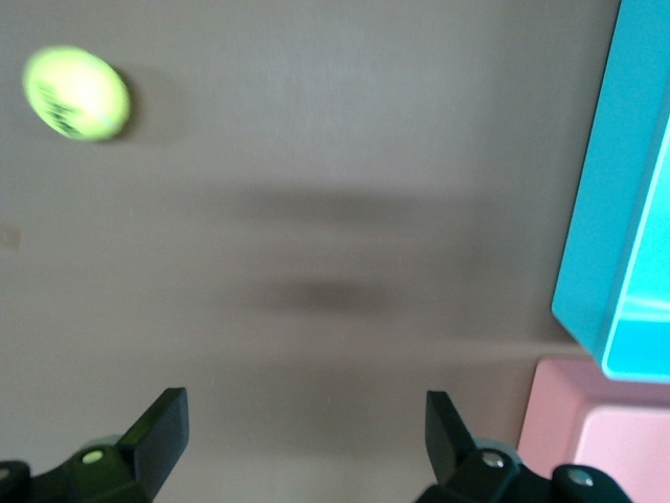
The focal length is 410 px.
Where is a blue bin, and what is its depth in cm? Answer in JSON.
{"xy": [612, 287], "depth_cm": 32.0}
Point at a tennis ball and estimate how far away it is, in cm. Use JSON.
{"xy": [75, 91], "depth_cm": 31.4}
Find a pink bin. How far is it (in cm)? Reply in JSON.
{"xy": [592, 419], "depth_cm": 34.3}
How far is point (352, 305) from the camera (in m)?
0.415
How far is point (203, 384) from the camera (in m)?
0.436
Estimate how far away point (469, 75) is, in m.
0.360
